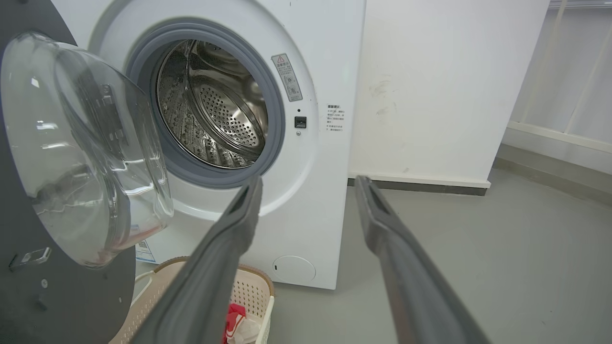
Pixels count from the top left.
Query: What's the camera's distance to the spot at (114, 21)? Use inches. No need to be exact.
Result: about 16 inches
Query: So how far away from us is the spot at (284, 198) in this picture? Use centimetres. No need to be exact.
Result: about 52 centimetres
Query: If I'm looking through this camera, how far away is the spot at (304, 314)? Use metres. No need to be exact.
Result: about 0.61 metres
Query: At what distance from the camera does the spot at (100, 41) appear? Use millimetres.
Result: about 437 millimetres
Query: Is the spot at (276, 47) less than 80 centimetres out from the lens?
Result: yes
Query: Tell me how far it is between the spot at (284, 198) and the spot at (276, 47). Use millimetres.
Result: about 299 millimetres
